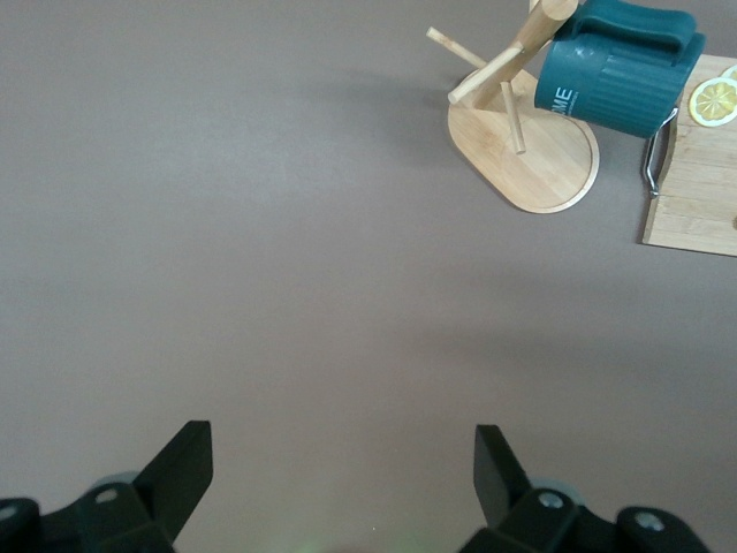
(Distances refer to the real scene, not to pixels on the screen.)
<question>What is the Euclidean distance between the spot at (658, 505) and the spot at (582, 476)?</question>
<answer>Taking depth into account, the spot at (658, 505) and the spot at (582, 476) are 12.3 cm apart.</answer>
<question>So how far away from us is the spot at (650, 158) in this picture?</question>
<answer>The spot at (650, 158) appears at a camera distance of 58.4 cm.</answer>
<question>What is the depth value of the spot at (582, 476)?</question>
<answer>From where the picture was taken, the spot at (582, 476) is about 66.3 cm away.</answer>
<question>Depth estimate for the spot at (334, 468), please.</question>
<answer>The camera sees the spot at (334, 468) at a depth of 68.4 cm.</answer>
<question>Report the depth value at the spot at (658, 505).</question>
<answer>Measured from the camera, the spot at (658, 505) is 66.4 cm away.</answer>
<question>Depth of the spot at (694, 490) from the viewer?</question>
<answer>The camera sees the spot at (694, 490) at a depth of 65.7 cm.</answer>
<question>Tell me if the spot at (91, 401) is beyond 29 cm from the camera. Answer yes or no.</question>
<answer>Yes</answer>
